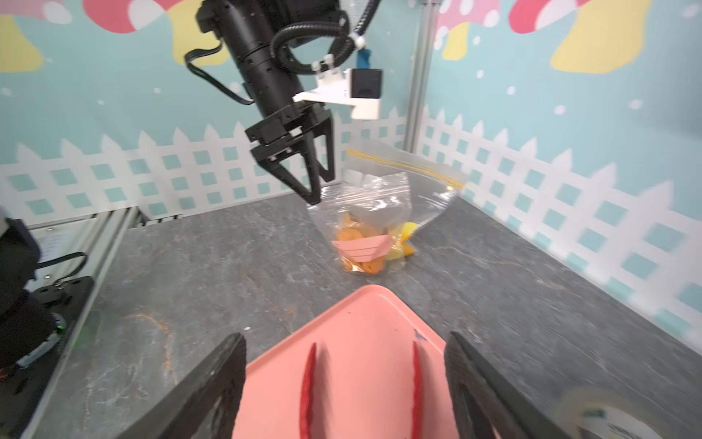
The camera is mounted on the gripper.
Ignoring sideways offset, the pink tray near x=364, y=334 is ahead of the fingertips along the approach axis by 15.3cm.
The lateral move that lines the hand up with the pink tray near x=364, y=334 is 2.2cm to the right.
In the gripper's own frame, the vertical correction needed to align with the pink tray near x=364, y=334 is 18.1cm down.
